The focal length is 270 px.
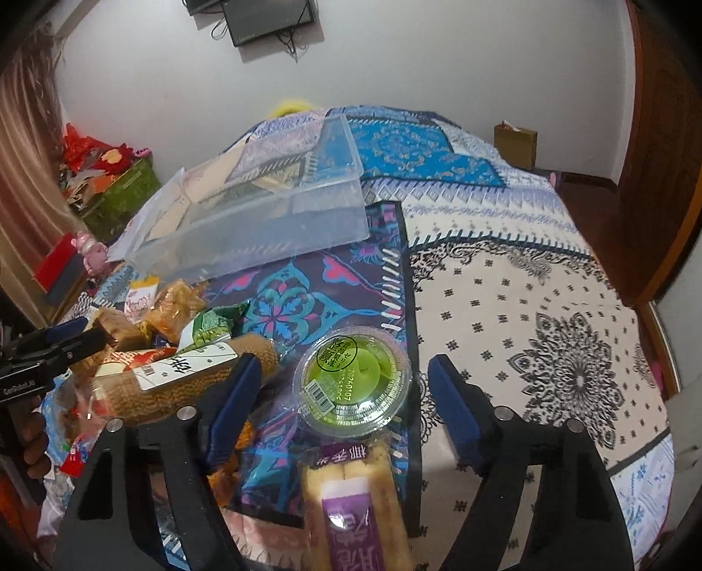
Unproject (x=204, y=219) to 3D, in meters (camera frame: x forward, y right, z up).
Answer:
(0.204, -0.118, 0.061)

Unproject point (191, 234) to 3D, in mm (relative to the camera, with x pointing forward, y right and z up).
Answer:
(210, -133, 50)

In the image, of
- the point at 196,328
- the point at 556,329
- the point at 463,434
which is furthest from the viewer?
the point at 196,328

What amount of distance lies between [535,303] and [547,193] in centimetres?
21.6

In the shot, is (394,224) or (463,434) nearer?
(463,434)

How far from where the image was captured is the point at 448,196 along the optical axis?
0.875 ft

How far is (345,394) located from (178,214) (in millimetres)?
466

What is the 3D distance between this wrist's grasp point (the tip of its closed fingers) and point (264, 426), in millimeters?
68

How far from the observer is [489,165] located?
12.20 inches

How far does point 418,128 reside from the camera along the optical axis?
428mm

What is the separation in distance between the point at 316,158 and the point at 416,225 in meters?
0.199

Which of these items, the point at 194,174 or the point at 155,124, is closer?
the point at 194,174

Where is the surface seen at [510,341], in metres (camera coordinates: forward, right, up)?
(0.140, 0.102, -0.031)

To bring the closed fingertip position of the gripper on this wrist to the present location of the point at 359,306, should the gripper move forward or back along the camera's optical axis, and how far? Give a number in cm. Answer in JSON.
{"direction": "forward", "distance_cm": 6.4}

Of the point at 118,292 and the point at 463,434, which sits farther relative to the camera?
the point at 118,292

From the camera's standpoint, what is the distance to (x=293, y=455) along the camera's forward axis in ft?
0.427

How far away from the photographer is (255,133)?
49.3cm

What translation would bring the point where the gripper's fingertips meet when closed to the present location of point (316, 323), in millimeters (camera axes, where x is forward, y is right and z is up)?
(62, -19, 14)

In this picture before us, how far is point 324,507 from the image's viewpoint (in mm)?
92

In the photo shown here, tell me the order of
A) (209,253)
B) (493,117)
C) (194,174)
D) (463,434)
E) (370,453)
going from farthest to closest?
1. (493,117)
2. (194,174)
3. (209,253)
4. (370,453)
5. (463,434)

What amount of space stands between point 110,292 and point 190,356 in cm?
41.7

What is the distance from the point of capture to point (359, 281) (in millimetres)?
212

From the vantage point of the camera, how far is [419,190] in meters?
0.275

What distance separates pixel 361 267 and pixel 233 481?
7.20 inches

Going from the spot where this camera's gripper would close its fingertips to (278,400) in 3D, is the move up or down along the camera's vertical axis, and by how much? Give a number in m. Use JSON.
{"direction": "down", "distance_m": 0.031}

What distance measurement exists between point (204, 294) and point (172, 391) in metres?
0.161

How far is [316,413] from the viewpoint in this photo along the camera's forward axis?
0.390ft
